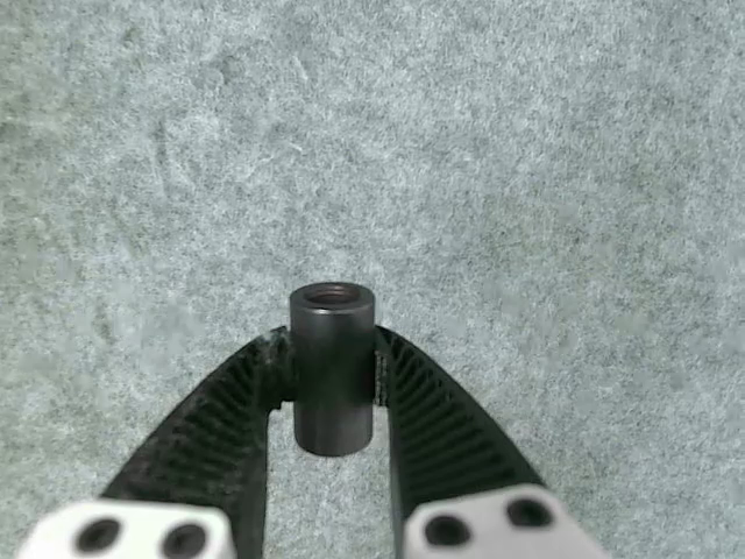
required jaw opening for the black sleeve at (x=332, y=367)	18 millimeters
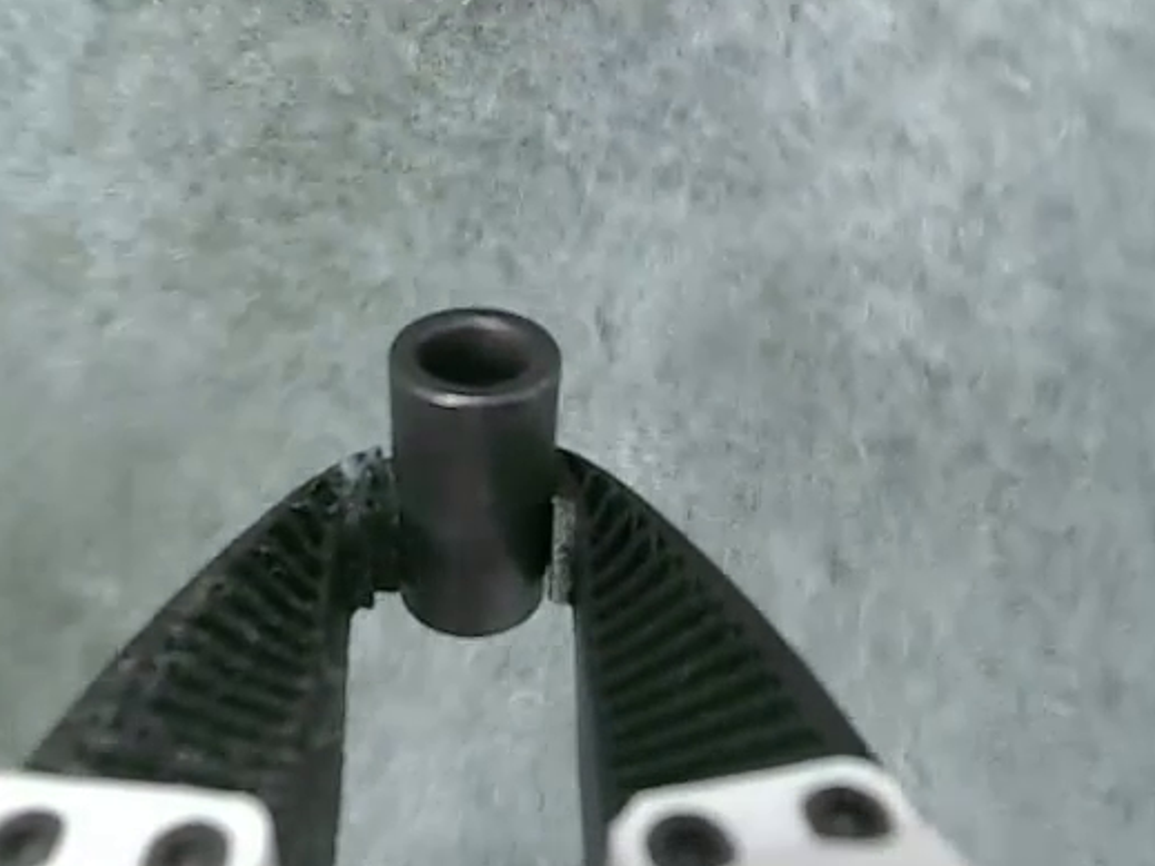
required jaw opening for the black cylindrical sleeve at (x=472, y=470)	20 millimeters
